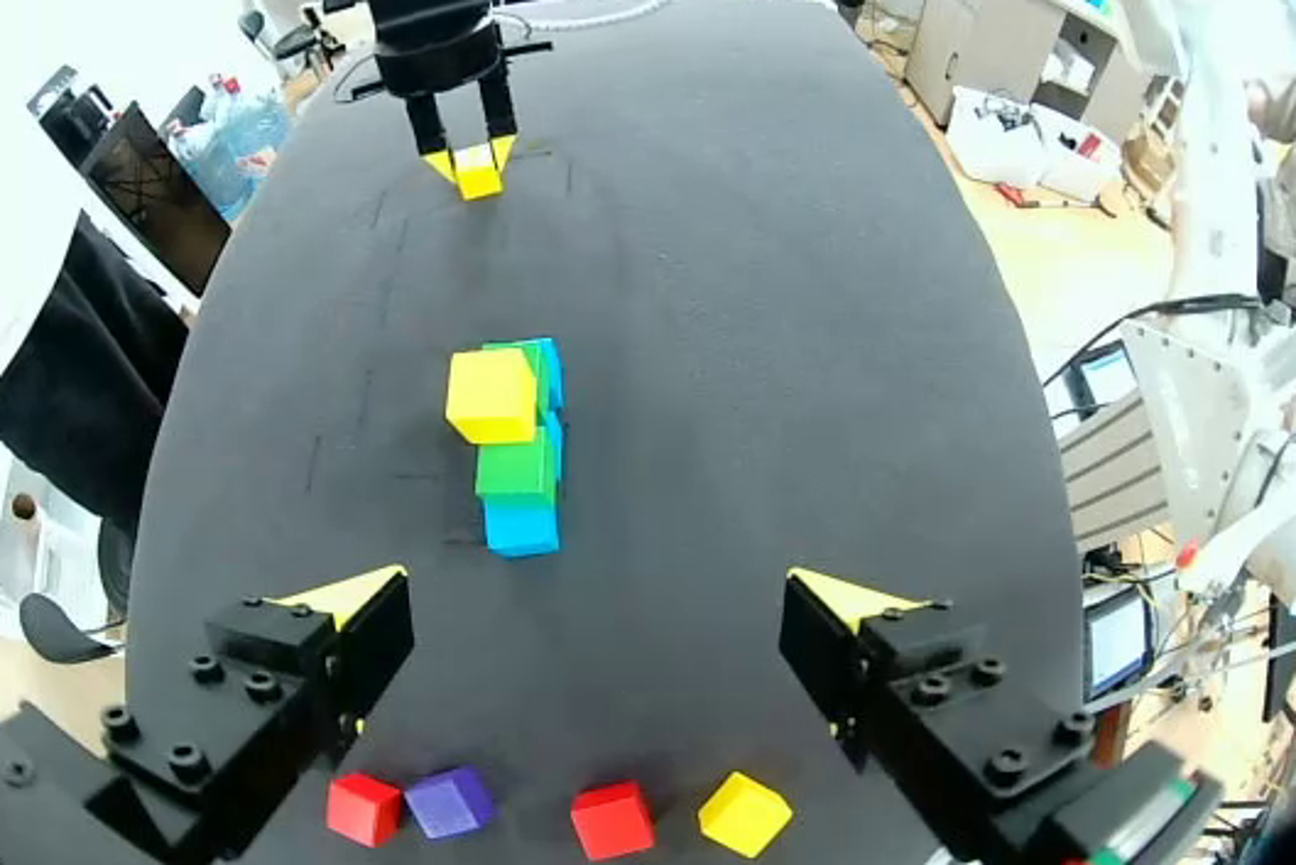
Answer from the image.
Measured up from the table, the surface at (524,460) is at 5.8 centimetres.
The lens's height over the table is 26.5 centimetres.
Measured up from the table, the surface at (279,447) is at 0.0 centimetres.
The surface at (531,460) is 5.8 centimetres above the table.
